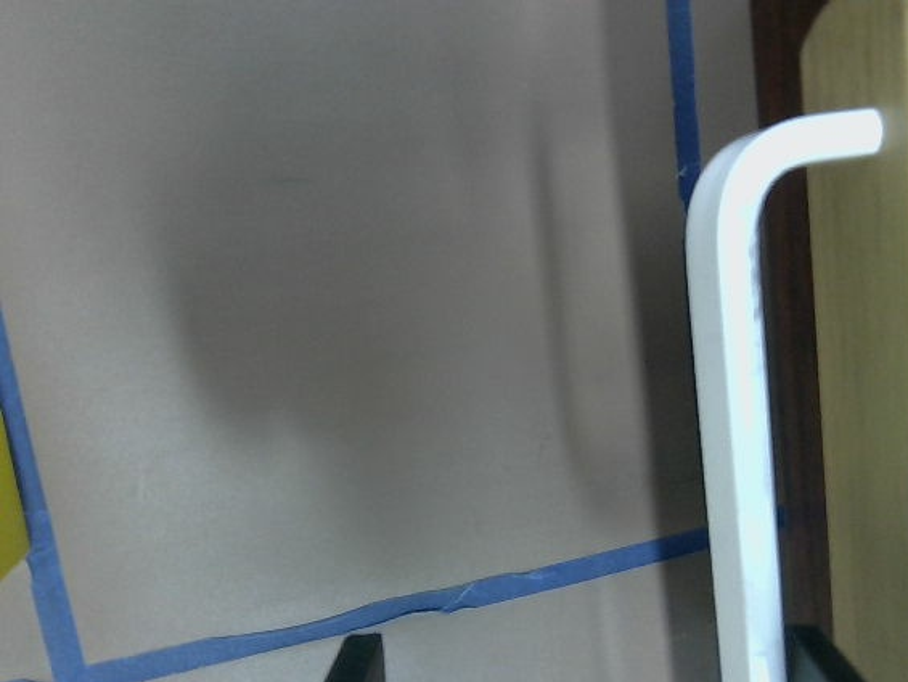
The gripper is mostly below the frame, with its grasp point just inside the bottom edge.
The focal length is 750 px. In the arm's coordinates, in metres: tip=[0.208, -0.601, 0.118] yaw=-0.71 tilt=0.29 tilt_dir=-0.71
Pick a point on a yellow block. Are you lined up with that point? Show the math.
Yellow block: pixel (12, 518)
Going straight down, the gripper lands at: (460, 509)
Error right in the image ≈ -0.142 m
Error up in the image ≈ 0.014 m
Image right, in the arm's axes = (cos(yaw), sin(yaw)) = (cos(-0.71), sin(-0.71)) = (0.758, -0.652)
Image up, in the arm's axes = (-sin(yaw), cos(yaw)) = (0.652, 0.758)
Move = error right × image right + error up × image up = -0.142 × (0.758, -0.652) + 0.014 × (0.652, 0.758) = (-0.099, 0.103) m
Goal = tip + move = (0.208, -0.601) + (-0.099, 0.103) = (0.109, -0.498) m
Length of the move = √((-0.099)² + 0.103²) = 0.143 m
Lined up (within 0.02 m)? 0.143 ≥ 0.02, so no
